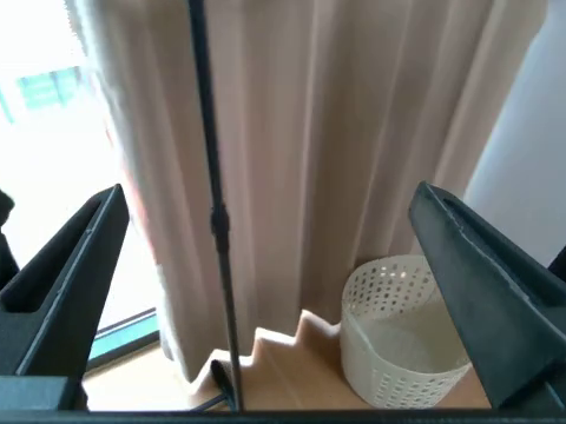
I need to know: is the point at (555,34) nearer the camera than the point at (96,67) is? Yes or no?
No.
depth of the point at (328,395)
48.3 in.
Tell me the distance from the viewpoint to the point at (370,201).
45.3 in.
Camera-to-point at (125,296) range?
50.4 in.
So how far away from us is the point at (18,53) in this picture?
27.5 in.
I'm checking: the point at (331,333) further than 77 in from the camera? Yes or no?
No.
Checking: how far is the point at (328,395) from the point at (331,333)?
8.9 in.
